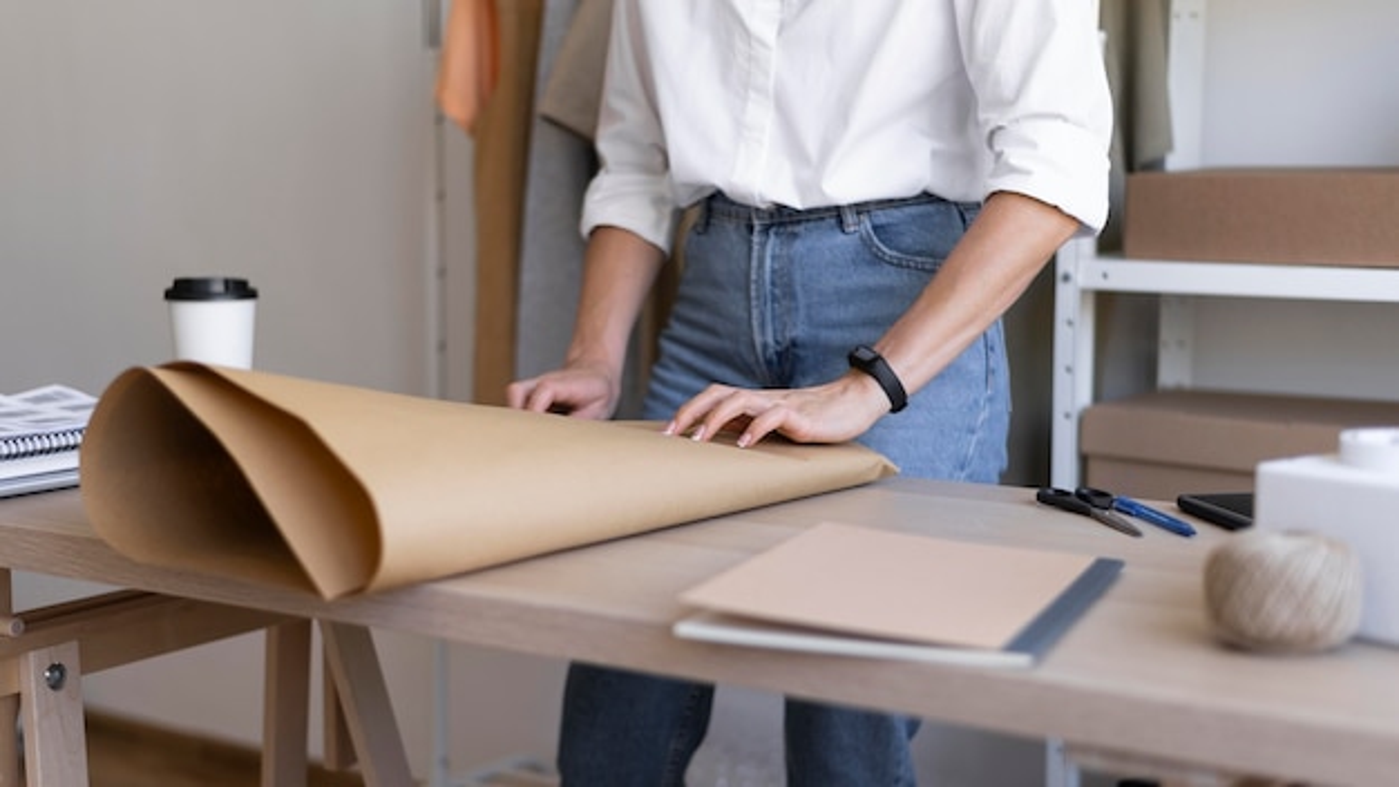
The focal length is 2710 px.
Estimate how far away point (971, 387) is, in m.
3.04
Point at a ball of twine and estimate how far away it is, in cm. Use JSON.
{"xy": [1283, 591], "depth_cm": 192.9}
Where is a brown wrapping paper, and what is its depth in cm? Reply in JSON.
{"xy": [396, 477], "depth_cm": 212.3}
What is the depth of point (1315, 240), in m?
3.42
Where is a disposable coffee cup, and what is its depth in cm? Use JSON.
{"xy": [213, 320], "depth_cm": 266.3}
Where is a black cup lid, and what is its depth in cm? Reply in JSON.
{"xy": [211, 289], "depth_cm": 266.0}
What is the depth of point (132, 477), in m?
2.27
